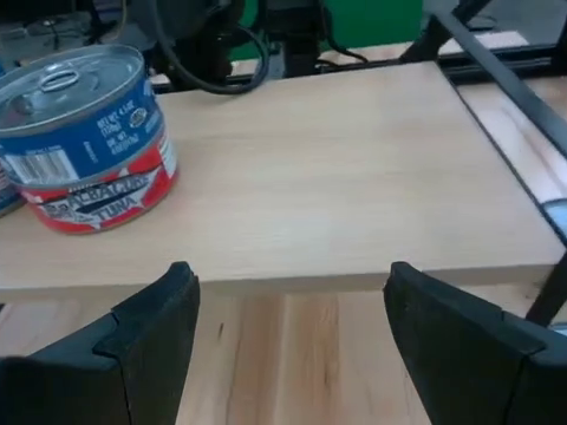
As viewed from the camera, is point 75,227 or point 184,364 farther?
point 75,227

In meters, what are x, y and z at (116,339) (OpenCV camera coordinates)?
(-0.028, 0.021, 0.061)

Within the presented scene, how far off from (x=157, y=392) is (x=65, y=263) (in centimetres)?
12.1

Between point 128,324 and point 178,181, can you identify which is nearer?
point 128,324

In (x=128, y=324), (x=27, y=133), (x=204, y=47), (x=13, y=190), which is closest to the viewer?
(x=128, y=324)

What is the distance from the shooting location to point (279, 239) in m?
0.167

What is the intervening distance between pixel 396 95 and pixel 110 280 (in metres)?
0.207

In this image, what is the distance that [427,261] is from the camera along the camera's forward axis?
0.151 metres

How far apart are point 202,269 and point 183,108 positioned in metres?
0.158

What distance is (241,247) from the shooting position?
0.165m

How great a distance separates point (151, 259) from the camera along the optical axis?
0.164 metres

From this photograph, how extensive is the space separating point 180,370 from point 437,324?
0.057m

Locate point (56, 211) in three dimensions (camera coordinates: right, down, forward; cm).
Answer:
(-10.5, 0.0, 16.8)

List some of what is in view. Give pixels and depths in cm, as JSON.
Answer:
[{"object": "single shelf tin", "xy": [76, 135], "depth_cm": 14.7}]

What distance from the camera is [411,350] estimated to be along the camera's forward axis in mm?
92

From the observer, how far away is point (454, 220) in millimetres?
167

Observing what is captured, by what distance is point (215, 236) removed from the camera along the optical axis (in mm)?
171

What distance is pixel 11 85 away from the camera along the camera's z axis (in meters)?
0.176
